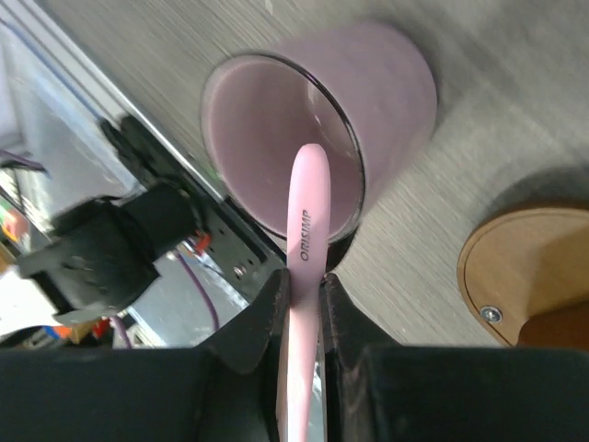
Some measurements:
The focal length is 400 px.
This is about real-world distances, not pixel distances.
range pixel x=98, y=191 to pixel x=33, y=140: 143 mm.
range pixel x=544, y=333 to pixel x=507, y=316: 31 mm.
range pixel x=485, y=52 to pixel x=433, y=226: 106 mm.
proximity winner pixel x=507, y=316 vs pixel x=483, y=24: Pixel x=483, y=24.
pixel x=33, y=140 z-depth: 590 mm.
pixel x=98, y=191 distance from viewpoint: 547 mm.
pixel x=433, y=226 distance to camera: 245 mm.
